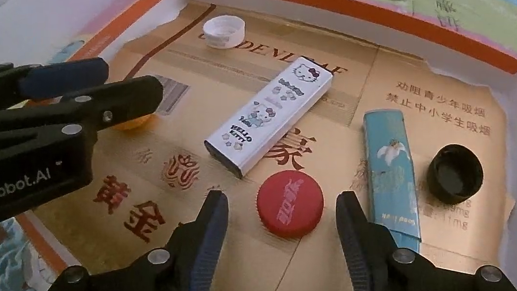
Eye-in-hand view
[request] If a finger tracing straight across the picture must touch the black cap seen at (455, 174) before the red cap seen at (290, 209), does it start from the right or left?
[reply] right
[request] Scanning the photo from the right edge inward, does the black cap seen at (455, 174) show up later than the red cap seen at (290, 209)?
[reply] no
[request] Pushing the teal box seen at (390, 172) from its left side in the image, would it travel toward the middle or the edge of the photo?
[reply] the edge
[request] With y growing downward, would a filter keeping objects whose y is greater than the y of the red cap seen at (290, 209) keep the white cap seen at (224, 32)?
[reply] no
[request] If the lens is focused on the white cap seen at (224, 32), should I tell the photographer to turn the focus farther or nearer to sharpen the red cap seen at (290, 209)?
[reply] nearer
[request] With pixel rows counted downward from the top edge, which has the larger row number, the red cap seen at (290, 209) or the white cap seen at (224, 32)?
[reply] the red cap
